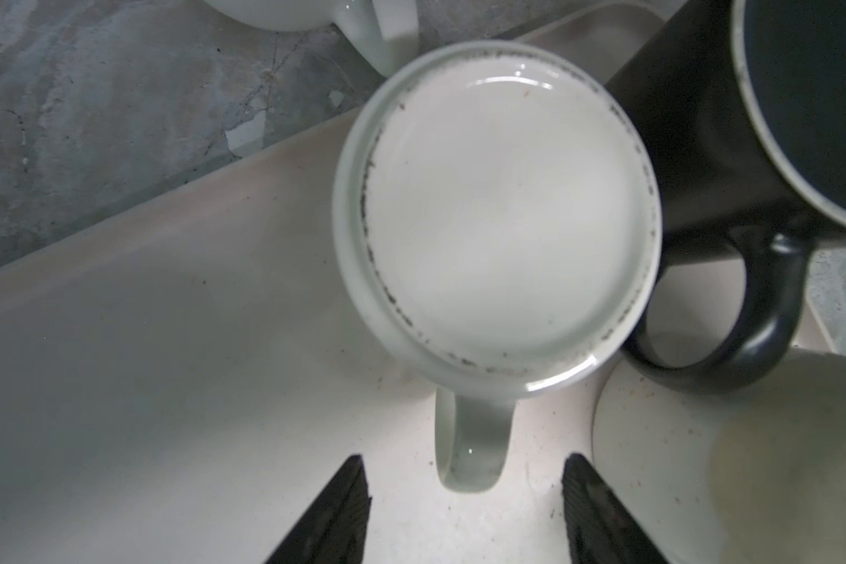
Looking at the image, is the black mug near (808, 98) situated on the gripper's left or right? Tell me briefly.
The black mug near (808, 98) lies to the gripper's right.
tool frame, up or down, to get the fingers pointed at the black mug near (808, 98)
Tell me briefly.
You'd move up.
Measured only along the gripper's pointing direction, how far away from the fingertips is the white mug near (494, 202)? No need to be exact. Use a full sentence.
In the pointing direction, the distance still to close between the jaws and the white mug near (494, 202) is 2 cm.
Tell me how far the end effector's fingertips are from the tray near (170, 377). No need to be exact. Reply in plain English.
Straight-line range from the fingertips to the tray near (170, 377): 12 cm.
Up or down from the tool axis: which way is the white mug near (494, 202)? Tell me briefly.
It's up.
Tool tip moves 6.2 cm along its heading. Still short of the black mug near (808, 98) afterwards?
No.
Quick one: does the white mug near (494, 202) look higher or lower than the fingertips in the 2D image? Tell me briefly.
In the 2D image, the white mug near (494, 202) appears higher than the fingertips.
